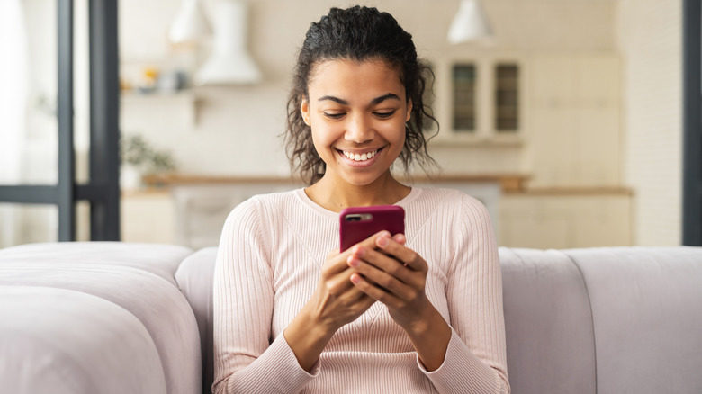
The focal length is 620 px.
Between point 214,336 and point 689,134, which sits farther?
point 689,134

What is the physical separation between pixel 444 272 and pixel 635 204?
562cm

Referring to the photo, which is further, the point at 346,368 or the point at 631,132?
the point at 631,132

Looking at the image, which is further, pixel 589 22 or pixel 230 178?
pixel 589 22

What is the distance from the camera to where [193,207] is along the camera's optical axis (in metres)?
4.94

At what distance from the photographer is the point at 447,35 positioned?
668 centimetres

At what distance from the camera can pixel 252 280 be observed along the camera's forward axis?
3.65 feet

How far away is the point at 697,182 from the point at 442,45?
180 inches

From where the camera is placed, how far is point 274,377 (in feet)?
3.29

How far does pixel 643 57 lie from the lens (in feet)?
19.7

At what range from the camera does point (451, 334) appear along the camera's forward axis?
3.28ft

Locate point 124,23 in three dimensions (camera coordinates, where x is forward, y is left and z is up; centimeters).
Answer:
(649, 236, 181)

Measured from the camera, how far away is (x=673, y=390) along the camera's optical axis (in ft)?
4.28

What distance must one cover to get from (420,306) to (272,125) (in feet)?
19.5

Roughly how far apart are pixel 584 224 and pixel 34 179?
5121 mm

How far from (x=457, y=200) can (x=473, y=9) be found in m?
3.89

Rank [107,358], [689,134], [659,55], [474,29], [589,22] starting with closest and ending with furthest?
[107,358], [689,134], [474,29], [659,55], [589,22]

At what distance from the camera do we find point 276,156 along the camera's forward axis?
667cm

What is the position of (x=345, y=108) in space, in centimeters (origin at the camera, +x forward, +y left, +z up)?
(110, 1, 16)

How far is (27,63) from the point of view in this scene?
249 centimetres

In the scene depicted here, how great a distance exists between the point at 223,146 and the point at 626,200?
4172mm

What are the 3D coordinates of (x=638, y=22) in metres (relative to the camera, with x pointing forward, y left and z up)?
(6.10, -2.82, 1.72)

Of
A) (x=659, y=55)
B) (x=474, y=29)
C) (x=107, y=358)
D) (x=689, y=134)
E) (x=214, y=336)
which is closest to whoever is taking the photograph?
(x=107, y=358)
